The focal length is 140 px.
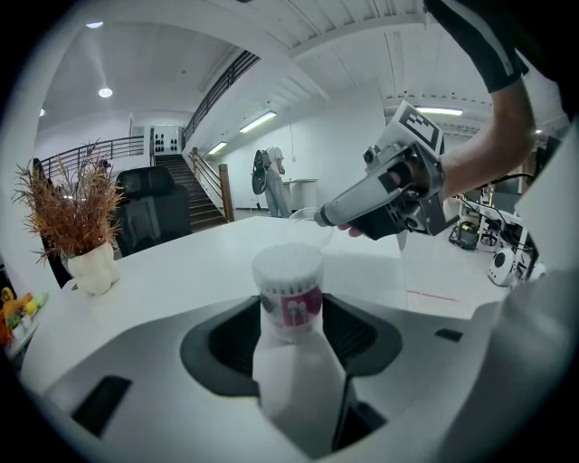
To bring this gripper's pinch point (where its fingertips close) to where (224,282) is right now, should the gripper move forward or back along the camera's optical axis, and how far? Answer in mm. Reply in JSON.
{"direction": "forward", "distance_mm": 94}

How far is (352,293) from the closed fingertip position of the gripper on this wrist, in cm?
9.5

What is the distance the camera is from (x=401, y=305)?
12.7 cm

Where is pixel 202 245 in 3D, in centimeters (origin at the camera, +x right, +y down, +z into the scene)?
(-25.0, 3.9, 34.9)

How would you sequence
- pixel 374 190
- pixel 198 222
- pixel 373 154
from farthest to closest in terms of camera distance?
pixel 198 222, pixel 373 154, pixel 374 190

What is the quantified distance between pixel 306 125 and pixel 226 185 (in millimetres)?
2142

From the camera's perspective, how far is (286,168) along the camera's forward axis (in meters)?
3.112

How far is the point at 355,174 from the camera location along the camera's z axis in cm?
229.0

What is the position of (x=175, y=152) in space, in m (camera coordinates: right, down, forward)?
(-5.326, -3.686, 4.686)

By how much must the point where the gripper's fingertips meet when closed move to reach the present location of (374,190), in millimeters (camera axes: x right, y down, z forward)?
(70, -91, 1)

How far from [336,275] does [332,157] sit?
110.27 inches

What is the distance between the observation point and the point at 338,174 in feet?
8.112

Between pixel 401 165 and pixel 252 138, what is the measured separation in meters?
4.368

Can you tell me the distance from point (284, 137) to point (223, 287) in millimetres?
3549

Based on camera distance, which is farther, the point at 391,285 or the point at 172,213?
the point at 172,213

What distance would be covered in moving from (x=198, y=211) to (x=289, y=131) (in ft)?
9.004

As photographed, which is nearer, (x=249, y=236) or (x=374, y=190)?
(x=374, y=190)

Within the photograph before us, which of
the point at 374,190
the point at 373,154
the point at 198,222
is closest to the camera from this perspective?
the point at 374,190

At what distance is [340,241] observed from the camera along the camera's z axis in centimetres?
31.6

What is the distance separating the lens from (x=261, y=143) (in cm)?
328.6

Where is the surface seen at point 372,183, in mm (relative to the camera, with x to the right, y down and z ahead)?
(75, -45, 111)

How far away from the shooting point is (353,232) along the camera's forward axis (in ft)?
0.605

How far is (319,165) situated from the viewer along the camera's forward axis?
103.20 inches

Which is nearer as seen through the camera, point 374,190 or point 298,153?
point 374,190

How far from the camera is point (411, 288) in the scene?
109.6 cm

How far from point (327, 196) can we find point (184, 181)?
12.704 ft

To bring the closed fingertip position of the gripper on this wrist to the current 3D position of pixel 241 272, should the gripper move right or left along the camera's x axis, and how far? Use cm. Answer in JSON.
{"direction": "left", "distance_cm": 9.5}
